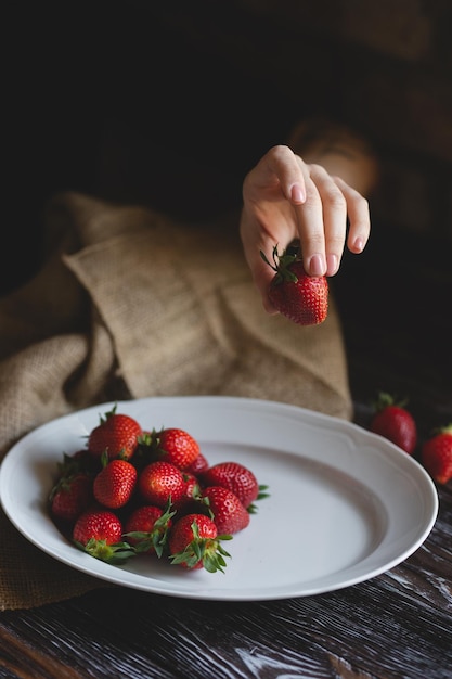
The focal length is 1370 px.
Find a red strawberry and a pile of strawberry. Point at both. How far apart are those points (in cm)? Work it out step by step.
Red strawberry: pixel (297, 290), depth ≈ 84.4 cm
Pile of strawberry: pixel (151, 497), depth ≈ 83.2 cm
Difference in the image plane ≈ 15.5 cm
Depth difference = 84.4 - 83.2 = 1.2 cm
Straight-line distance = sqrt(difference in the image plane^2 + depth difference^2) = sqrt(15.5^2 + 1.2^2) = 15.5 cm
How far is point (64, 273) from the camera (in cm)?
111.0
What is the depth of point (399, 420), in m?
0.978
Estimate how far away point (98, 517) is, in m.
0.827
